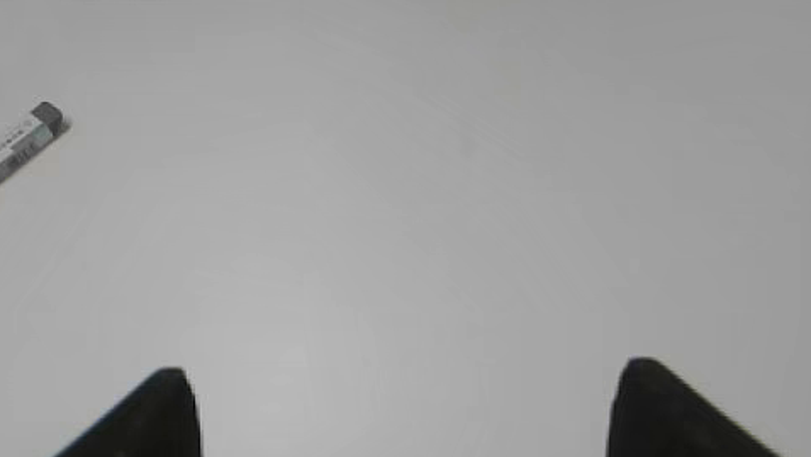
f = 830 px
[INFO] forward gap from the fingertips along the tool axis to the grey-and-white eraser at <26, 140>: 0.31 meters
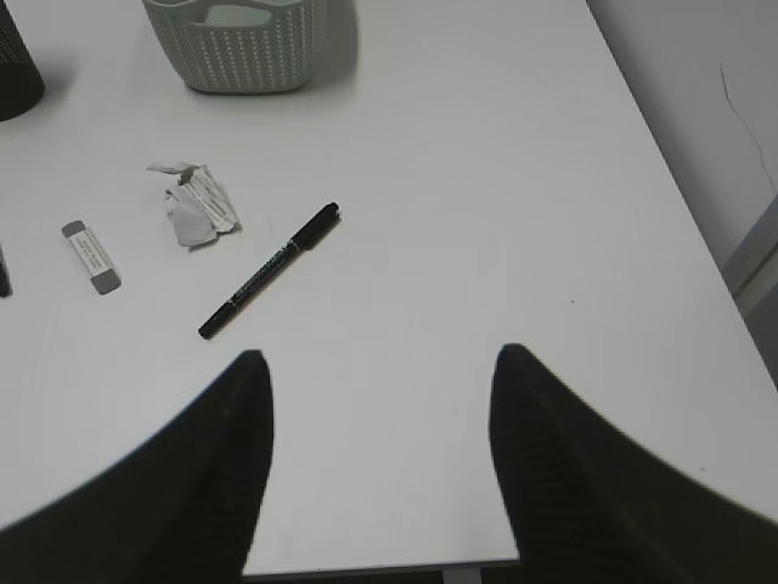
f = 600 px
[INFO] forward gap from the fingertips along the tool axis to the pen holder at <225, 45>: 0.42 meters
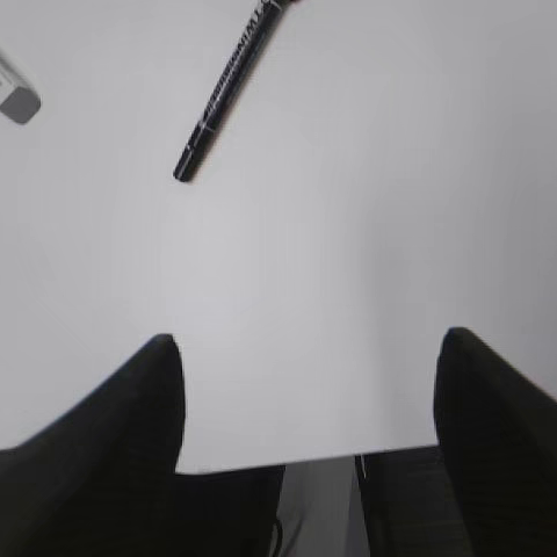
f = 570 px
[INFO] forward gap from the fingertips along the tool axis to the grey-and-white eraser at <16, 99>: 0.18 meters
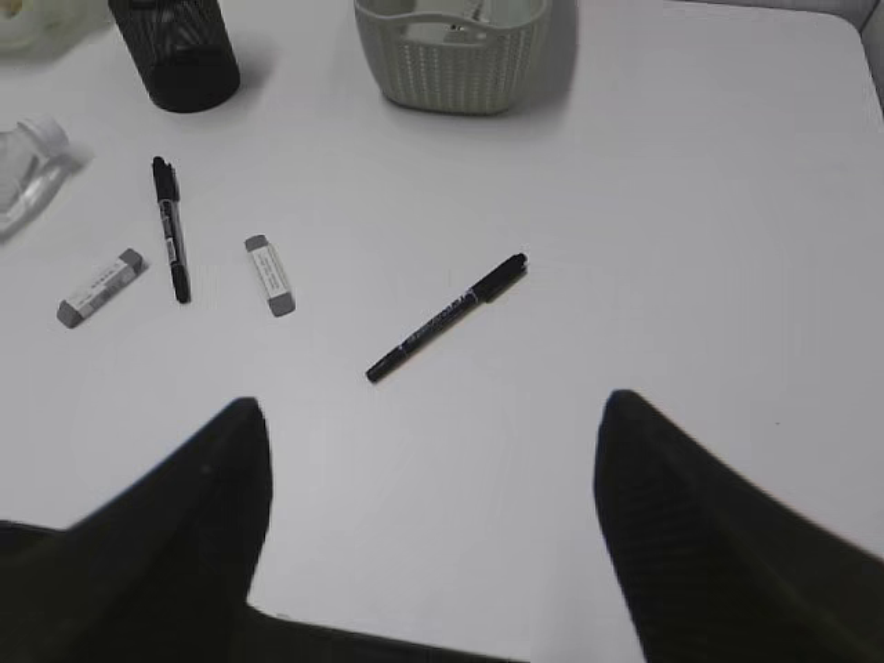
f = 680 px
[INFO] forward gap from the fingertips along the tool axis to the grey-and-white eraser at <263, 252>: 0.34 meters
